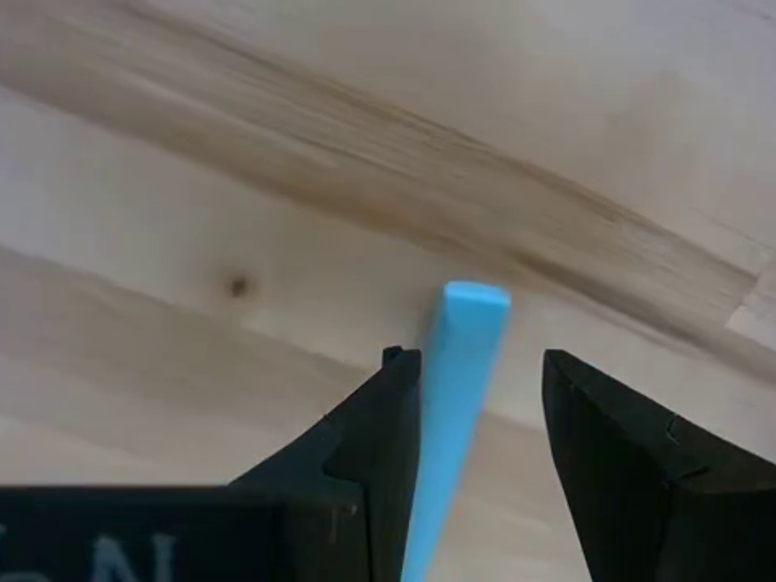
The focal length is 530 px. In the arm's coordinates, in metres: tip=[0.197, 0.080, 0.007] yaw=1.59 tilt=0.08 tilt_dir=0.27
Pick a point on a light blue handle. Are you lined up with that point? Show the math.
Light blue handle: at (451, 404)
Where the gripper would land: (489, 349)
Error right in the image ≈ -0.008 m
Error up in the image ≈ -0.015 m
Image right, in the arm's axes = (cos(yaw), sin(yaw)) = (cos(1.59), sin(1.59)) = (-0.019, 1.000)
Image up, in the arm's axes = (-sin(yaw), cos(yaw)) = (-1.000, -0.019)
Move = error right * image right + error up * image up = -0.008 * (-0.019, 1.000) + (-0.015) * (-1.000, -0.019) = (0.015, -0.008) m
New position = tip + move = (0.197, 0.080) + (0.015, -0.008) = (0.212, 0.072) m
Distance to move = sqrt(0.015^2 + (-0.008)^2) = 0.017 m
Lined up (within 0.02 m)? 0.017 < 0.02, so yes
